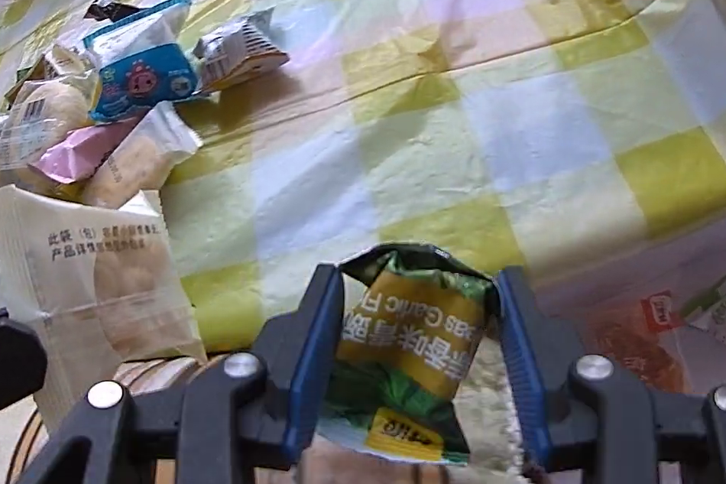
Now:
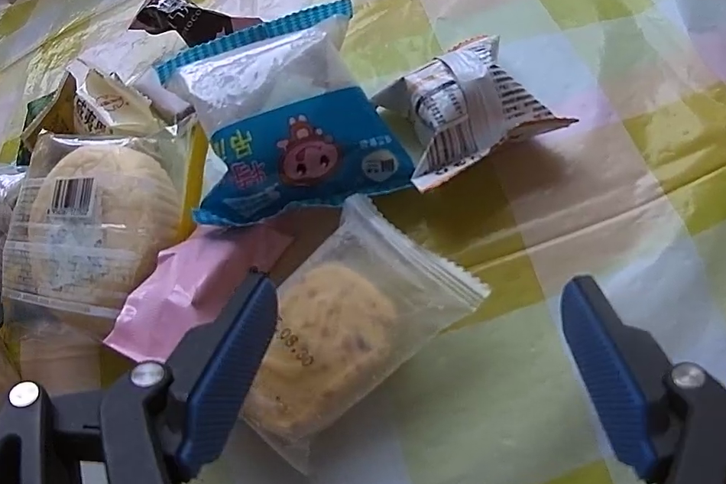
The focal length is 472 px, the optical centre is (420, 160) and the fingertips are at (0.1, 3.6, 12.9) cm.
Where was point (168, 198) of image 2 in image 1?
[81, 108]
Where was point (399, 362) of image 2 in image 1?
[160, 184]
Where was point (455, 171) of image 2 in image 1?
[222, 88]
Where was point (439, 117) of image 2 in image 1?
[208, 56]
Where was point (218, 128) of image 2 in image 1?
[101, 68]
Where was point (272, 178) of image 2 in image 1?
[123, 92]
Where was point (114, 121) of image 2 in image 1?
[63, 71]
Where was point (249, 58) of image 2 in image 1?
[124, 31]
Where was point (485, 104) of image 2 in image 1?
[236, 48]
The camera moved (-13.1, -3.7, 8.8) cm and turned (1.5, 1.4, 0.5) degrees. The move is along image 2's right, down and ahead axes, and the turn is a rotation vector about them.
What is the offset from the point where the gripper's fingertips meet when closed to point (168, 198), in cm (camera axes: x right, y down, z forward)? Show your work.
Same point in image 1: (81, 108)
Lens distortion: too large to triangulate
Estimated depth ≈ 14.2 cm
Right of the camera ≈ -8.5 cm
Down from the camera ≈ 1.3 cm
Offset = (right, down, depth) − fingertips = (-8.5, 1.3, 14.2) − (0.1, 3.6, 12.9) = (-8.6, -2.3, 1.3) cm
Between the fingers? no
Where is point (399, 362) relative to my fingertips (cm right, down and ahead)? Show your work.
Same point in image 1: (160, 184)
Lens distortion: too large to triangulate
Estimated depth ≈ 12.0 cm
Right of the camera ≈ -0.6 cm
Down from the camera ≈ 5.5 cm
Offset = (right, down, depth) − fingertips = (-0.6, 5.5, 12.0) − (0.1, 3.6, 12.9) = (-0.7, 1.9, -0.9) cm
Between the fingers? maybe
